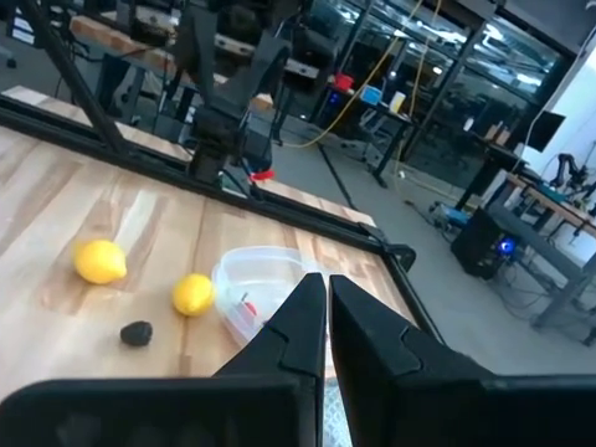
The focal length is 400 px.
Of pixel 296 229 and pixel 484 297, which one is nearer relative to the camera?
pixel 296 229

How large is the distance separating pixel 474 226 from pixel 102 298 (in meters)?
3.675

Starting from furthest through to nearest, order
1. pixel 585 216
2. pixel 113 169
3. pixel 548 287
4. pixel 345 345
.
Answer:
pixel 548 287, pixel 585 216, pixel 113 169, pixel 345 345

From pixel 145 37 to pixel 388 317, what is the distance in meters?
1.692

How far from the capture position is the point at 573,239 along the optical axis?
10.874 feet

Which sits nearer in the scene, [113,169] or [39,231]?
[39,231]

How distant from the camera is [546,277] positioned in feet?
11.116

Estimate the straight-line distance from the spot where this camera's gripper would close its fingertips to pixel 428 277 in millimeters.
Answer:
3151

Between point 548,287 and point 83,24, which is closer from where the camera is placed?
point 83,24

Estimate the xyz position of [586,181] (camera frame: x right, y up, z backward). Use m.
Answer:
(2.563, 0.369, -3.564)

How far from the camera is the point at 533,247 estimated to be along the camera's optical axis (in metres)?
3.336

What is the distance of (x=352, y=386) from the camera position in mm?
82

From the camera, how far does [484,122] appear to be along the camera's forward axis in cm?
481.5

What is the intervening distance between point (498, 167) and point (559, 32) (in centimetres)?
170.4

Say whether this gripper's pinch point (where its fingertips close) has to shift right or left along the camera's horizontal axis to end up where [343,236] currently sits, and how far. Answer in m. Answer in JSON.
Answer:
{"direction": "right", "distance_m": 0.074}

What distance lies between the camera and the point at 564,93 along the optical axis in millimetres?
4545

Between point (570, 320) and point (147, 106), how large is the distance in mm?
3736

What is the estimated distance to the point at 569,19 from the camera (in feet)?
14.255

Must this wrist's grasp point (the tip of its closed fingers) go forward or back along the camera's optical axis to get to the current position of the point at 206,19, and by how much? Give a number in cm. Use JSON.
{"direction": "forward", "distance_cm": 25.3}

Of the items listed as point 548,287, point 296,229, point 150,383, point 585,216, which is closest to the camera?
point 150,383

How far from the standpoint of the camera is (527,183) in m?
3.506

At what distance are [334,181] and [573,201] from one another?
81.97 inches

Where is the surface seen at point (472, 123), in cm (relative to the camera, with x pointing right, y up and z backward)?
(208.5, 119.6, -482.1)

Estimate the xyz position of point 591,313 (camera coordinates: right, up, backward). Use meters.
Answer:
(2.475, -0.759, -3.385)

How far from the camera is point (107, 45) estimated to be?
1.468 m

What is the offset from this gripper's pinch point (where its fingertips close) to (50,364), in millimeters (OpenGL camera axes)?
(-206, -93, -208)

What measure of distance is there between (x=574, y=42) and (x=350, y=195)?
3135 mm
